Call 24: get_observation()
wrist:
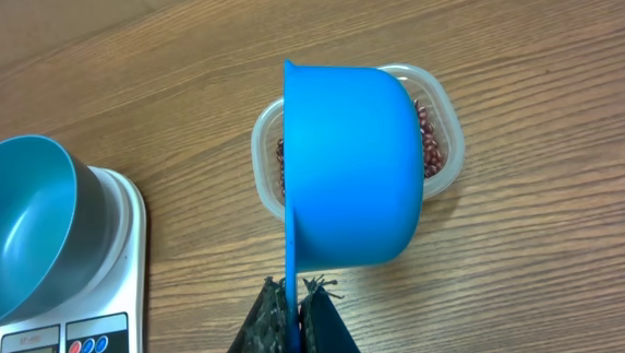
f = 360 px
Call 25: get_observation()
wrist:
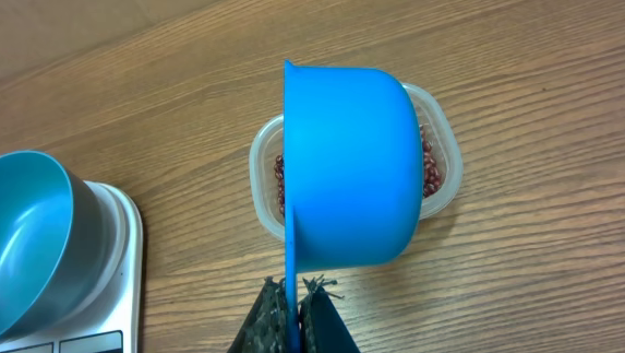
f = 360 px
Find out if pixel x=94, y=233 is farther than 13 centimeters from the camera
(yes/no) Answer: Yes.
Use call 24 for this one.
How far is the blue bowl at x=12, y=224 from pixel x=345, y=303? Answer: 34.4 centimeters.
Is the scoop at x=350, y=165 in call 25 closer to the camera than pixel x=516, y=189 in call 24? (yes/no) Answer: Yes.
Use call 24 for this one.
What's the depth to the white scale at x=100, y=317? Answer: 32.1 centimeters.
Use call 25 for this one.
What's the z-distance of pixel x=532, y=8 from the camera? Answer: 37.9 centimeters.
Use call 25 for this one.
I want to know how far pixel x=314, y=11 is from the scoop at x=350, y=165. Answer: 42.2 centimeters.
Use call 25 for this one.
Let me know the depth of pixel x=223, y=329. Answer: 31.5 centimeters.
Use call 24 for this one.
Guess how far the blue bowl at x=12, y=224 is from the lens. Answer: 35.2 centimeters.
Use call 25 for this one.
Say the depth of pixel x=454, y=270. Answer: 29.3 centimeters.
